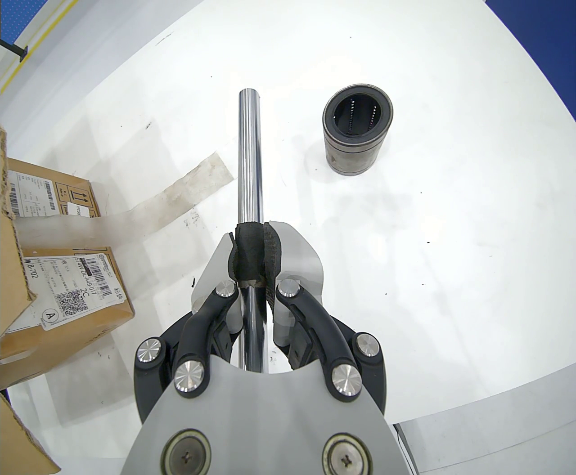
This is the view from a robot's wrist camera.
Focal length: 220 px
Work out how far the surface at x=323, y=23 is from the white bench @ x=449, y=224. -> ~274 mm
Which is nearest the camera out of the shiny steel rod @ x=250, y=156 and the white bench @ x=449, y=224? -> the shiny steel rod
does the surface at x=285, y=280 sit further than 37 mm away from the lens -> yes
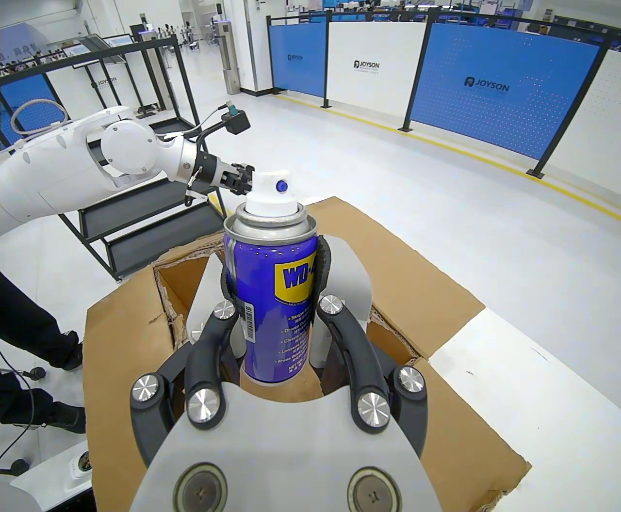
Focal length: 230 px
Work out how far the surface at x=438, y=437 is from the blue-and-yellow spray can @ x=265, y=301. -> ~222 mm
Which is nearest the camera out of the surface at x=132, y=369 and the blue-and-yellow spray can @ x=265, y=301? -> the blue-and-yellow spray can @ x=265, y=301
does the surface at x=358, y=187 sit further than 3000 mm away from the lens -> no
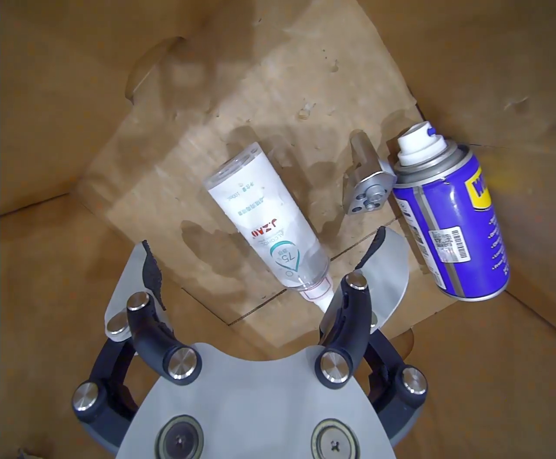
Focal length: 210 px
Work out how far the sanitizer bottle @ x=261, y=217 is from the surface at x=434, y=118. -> ~117 mm
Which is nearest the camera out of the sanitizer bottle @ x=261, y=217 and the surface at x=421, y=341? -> the sanitizer bottle @ x=261, y=217
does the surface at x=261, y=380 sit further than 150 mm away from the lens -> no
